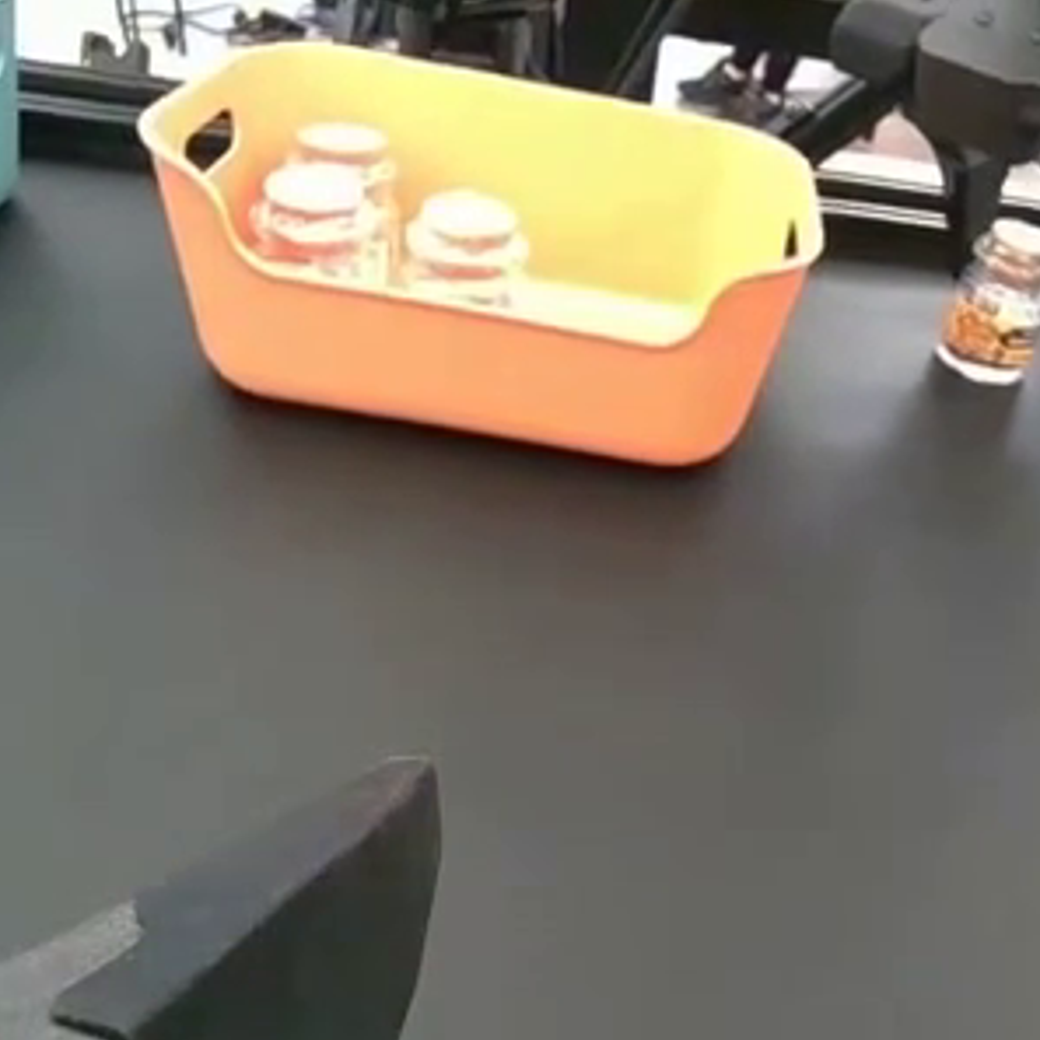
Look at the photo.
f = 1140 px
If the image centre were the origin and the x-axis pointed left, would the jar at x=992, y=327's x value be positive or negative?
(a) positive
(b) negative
(b) negative
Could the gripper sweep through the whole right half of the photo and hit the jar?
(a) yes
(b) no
(a) yes
